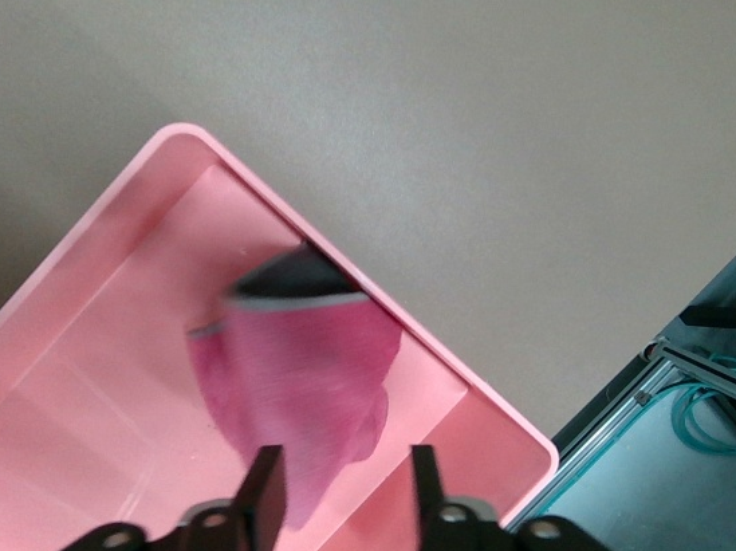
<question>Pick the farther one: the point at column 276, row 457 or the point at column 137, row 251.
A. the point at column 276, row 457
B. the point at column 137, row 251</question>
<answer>B</answer>
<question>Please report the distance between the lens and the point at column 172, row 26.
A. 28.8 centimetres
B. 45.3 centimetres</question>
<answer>A</answer>
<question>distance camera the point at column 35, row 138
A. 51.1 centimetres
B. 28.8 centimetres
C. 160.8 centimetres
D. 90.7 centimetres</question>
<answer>B</answer>
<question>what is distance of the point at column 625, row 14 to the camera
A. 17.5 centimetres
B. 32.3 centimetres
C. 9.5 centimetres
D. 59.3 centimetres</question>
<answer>B</answer>
